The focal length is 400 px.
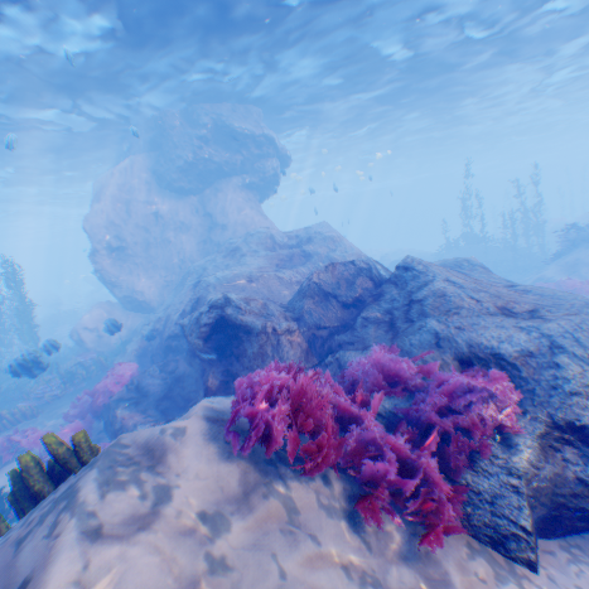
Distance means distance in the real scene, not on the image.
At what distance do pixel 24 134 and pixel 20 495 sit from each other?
23763mm

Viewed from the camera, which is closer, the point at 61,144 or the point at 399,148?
the point at 61,144

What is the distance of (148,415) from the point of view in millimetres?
9729

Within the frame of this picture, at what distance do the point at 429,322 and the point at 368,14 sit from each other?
1375cm

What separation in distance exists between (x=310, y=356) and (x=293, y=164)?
37322 mm

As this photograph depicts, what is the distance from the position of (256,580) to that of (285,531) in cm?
53

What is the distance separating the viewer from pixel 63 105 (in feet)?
62.9

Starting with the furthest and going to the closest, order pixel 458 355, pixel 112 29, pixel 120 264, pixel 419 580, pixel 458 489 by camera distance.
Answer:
pixel 120 264, pixel 112 29, pixel 458 355, pixel 458 489, pixel 419 580

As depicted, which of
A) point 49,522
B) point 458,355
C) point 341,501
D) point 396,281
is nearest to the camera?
point 49,522

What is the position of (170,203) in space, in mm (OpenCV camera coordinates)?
(-6472, -4842, 21651)

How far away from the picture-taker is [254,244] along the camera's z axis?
1601 centimetres

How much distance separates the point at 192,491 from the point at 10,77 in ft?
62.3

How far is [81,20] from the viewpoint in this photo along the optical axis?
12907 millimetres

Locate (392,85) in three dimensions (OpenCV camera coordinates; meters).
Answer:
(5.69, -12.04, 22.50)

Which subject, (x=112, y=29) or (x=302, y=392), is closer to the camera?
(x=302, y=392)

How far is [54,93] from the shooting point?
58.6 feet

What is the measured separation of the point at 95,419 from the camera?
11.7m

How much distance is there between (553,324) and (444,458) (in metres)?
2.72

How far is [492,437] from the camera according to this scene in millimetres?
4621

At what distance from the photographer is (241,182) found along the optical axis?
22.3 meters

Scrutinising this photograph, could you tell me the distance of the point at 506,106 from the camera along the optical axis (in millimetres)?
30944

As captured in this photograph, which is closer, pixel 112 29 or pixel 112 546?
pixel 112 546

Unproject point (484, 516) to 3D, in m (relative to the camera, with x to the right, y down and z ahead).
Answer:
(1.99, 2.31, 4.16)
